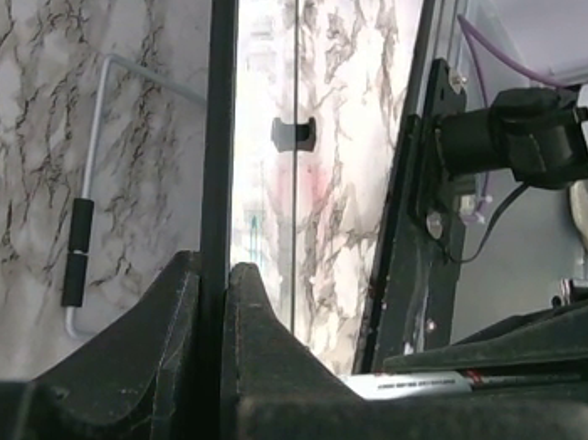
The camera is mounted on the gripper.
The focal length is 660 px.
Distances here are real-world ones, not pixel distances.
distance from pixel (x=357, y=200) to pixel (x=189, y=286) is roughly 42.0 cm
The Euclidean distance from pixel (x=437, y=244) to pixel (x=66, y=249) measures 42.3 cm.
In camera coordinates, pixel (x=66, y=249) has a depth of 31.2 cm.
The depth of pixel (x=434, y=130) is 65.1 cm.
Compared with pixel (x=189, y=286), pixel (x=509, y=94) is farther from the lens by 47.9 cm.
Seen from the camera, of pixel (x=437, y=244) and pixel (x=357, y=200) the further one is pixel (x=437, y=244).
